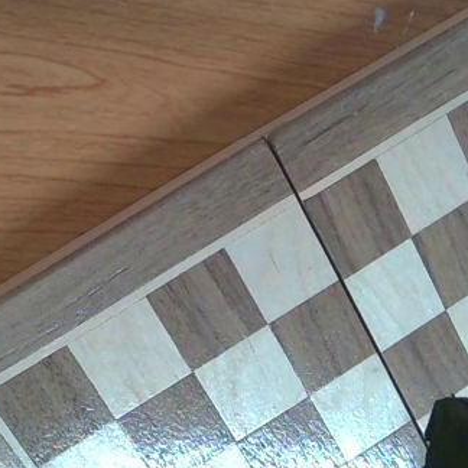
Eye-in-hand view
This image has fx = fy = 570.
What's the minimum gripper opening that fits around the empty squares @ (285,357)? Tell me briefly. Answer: It measures about 29 millimetres.
